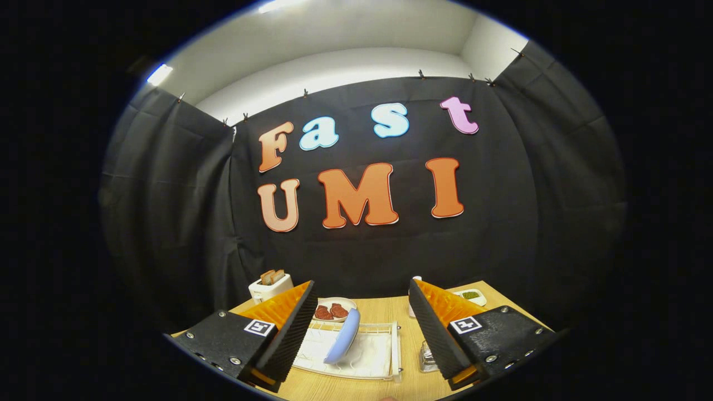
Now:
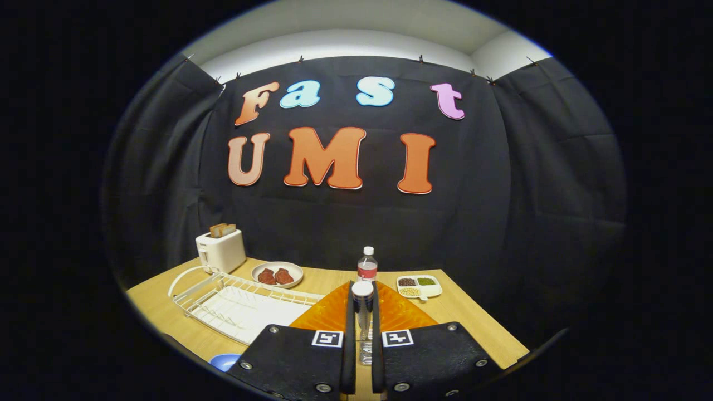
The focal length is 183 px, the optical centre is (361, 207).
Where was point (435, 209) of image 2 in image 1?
[470, 227]
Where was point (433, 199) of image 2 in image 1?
[467, 218]
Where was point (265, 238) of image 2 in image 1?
[313, 278]
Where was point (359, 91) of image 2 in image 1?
[375, 123]
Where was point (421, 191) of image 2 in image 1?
[454, 213]
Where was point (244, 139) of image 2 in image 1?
[273, 186]
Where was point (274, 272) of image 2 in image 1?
[328, 307]
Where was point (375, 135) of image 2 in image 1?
[401, 167]
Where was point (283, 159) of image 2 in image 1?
[318, 203]
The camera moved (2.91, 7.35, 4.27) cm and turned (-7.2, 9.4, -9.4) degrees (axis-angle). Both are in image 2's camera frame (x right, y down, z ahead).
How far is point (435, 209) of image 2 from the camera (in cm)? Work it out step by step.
Same point in image 1: (470, 227)
Lens distortion: too large to triangulate
Estimated depth ~ 75.1 cm
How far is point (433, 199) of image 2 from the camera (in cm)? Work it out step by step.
Same point in image 1: (467, 218)
Lens distortion: too large to triangulate
Estimated depth ~ 74.6 cm
